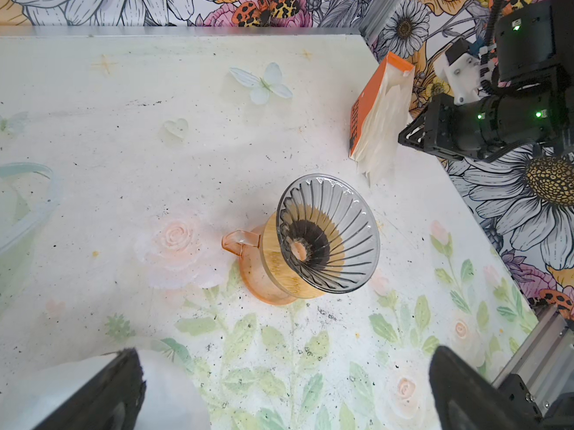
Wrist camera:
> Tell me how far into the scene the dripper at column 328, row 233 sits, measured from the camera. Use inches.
13.1 inches
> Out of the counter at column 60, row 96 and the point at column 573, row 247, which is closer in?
the counter at column 60, row 96
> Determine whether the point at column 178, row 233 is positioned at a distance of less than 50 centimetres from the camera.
yes
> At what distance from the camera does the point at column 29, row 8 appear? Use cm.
40.3 centimetres
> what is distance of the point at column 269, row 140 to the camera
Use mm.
489 millimetres
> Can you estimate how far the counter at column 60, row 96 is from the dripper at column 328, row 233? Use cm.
38.6 centimetres
